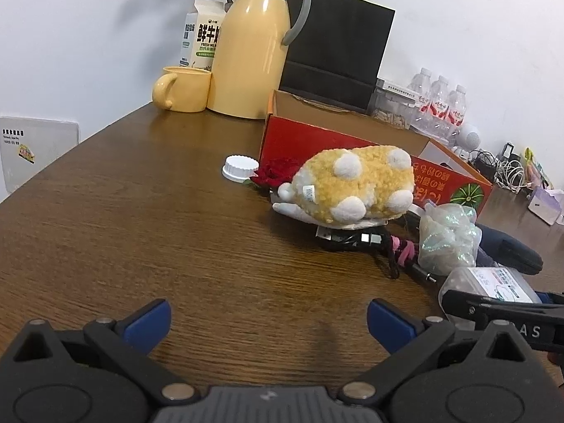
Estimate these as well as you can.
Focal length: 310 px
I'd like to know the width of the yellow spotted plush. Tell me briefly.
I'd put it at 51 millimetres.
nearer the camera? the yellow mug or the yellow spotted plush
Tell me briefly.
I'd say the yellow spotted plush.
